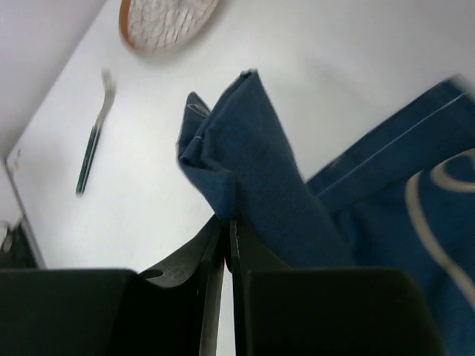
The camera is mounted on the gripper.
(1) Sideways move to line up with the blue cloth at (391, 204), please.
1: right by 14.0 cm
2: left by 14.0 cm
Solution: 1
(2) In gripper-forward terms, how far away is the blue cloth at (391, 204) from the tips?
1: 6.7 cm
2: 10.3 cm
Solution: 1
